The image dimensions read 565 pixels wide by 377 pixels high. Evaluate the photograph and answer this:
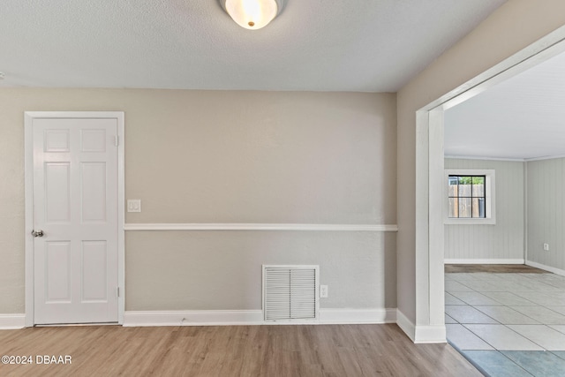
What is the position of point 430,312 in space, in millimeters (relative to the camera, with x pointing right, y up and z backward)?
(1324, -1106, -2555)

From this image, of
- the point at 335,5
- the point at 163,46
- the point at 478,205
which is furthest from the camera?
the point at 478,205

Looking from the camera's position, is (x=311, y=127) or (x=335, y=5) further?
(x=311, y=127)

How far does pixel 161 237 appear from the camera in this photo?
2867 mm

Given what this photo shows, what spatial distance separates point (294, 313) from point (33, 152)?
9.98 feet

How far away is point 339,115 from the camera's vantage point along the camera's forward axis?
2.95 m

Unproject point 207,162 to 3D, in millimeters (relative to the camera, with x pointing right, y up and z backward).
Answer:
(-757, 269, -2896)

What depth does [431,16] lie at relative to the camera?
167 cm

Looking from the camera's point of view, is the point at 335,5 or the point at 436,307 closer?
the point at 335,5

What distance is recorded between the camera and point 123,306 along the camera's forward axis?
2830 millimetres

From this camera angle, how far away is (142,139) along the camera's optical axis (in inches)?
113

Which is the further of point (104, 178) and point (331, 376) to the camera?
point (104, 178)

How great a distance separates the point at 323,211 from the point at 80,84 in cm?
267

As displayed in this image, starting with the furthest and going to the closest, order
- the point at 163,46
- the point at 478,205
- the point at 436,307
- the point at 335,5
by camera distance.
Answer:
the point at 478,205 → the point at 436,307 → the point at 163,46 → the point at 335,5

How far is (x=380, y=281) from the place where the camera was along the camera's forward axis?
295 centimetres

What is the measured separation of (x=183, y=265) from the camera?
287 centimetres

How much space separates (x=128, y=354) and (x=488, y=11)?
3477 millimetres

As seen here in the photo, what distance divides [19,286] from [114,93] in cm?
212

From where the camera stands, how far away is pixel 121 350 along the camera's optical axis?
2.39m

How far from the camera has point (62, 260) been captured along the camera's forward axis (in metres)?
2.82

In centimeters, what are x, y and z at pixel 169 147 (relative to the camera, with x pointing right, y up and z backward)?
(-115, 41, -288)

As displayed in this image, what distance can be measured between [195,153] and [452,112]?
2777mm

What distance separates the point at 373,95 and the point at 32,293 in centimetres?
394
